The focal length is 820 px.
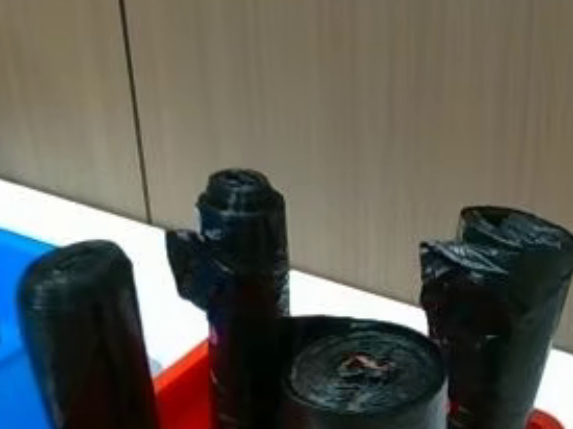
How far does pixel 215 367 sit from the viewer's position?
38.4cm

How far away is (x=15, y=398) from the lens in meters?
0.426

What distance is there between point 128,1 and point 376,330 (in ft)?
1.523

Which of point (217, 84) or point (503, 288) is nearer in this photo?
point (503, 288)

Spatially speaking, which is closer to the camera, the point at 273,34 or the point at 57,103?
the point at 273,34

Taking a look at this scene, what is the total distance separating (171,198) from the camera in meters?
0.689

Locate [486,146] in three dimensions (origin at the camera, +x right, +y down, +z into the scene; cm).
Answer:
(12.2, -4.1, 50.0)

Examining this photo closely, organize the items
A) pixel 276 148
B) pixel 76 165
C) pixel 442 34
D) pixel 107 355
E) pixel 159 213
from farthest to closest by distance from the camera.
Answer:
pixel 76 165 > pixel 159 213 > pixel 276 148 > pixel 442 34 > pixel 107 355

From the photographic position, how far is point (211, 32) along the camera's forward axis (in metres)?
0.600

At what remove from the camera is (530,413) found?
1.043 ft

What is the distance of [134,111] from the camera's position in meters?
0.679

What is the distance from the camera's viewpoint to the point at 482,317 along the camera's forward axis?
0.301 m

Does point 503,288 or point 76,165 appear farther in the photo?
point 76,165

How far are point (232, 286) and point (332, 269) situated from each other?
0.853 ft

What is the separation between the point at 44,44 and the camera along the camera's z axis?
716 millimetres

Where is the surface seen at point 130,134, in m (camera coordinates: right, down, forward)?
(-0.130, -0.067, 0.690)

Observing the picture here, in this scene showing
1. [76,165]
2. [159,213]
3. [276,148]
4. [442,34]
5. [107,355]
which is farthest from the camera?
[76,165]

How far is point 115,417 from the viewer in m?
0.296

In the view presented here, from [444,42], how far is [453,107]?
0.130 ft

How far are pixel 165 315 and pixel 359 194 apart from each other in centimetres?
16.2

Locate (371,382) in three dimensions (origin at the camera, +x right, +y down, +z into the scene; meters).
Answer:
(0.023, 0.046, 0.222)

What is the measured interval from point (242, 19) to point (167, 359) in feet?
0.786

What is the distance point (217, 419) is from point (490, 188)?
0.228 meters
